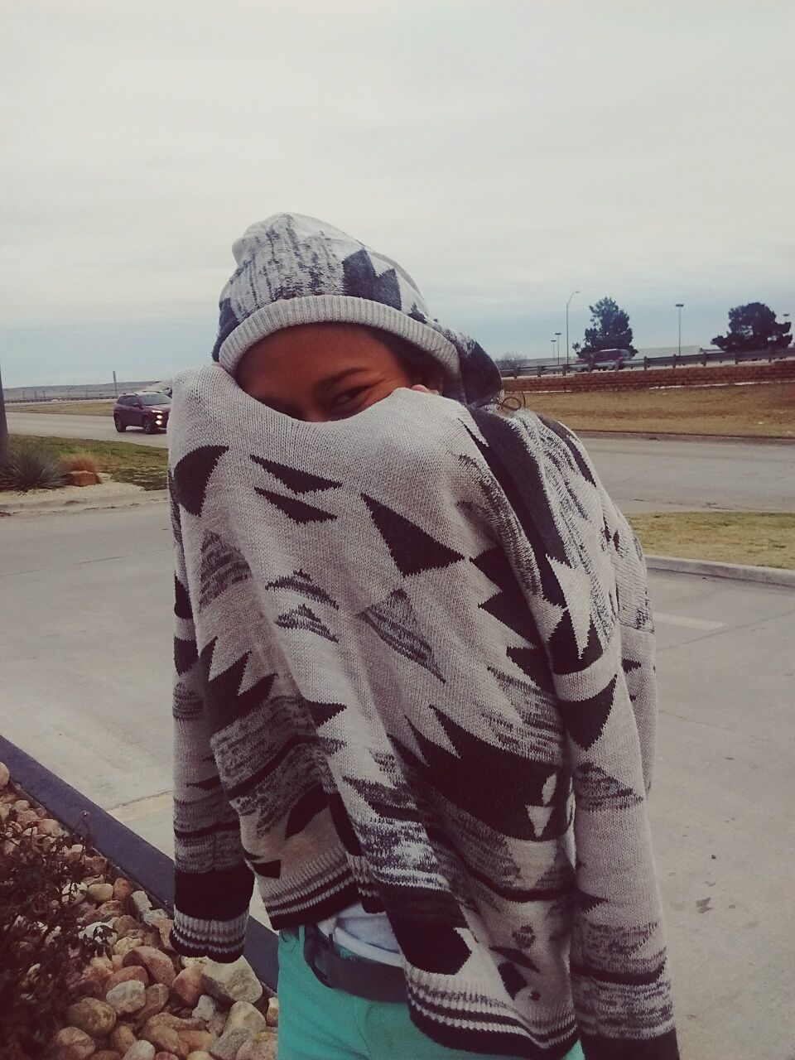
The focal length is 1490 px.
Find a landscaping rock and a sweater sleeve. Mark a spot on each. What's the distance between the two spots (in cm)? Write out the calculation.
Landscaping rock: at (231, 980), depth ~ 250.6 cm
Sweater sleeve: at (200, 805), depth ~ 168.5 cm
Gap in the image plane ~ 45.0 cm
Depth gap = 250.6 - 168.5 = 82.1 cm
Straight-line distance = sqrt(gap in the image plane**2 + depth gap**2) = sqrt(45.0**2 + 82.1**2) = 93.6 cm
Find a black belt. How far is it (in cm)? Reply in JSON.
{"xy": [351, 970], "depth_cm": 150.5}
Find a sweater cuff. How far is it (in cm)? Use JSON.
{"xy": [209, 937], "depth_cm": 171.4}
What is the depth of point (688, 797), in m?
3.295
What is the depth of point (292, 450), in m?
1.448
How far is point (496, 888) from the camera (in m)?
1.447
